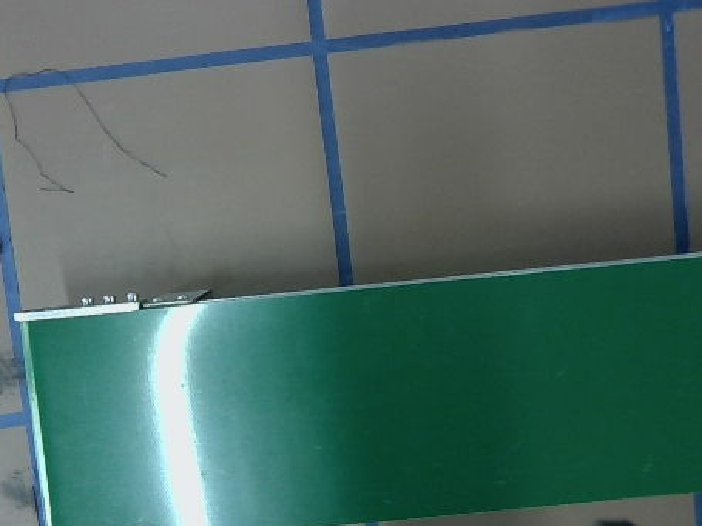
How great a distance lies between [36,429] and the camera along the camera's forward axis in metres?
0.44

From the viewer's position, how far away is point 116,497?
0.45 meters

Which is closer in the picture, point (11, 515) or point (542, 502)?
point (542, 502)

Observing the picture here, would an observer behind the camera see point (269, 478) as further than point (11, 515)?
No

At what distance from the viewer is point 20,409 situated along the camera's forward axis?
0.51m

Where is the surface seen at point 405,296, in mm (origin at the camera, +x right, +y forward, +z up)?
(33, 446, -21)

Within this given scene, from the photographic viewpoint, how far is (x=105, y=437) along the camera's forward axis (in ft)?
1.46

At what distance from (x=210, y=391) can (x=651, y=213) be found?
33.2cm

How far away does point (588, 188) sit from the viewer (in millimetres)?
516

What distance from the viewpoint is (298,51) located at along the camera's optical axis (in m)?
0.51

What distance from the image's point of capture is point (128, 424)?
0.44 metres

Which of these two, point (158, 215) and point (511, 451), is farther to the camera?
point (158, 215)

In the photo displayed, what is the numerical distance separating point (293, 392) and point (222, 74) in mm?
229

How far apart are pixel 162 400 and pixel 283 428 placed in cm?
7.8

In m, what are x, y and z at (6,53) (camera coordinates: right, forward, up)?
(-0.245, 0.499, 0.149)

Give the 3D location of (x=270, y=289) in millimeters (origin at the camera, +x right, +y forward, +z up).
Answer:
(-58, 512, -19)

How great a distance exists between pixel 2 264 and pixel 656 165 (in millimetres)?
474

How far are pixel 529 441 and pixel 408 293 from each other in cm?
12.1

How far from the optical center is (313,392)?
447 millimetres

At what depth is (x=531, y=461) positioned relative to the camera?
452mm

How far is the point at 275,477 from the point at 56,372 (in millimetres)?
153
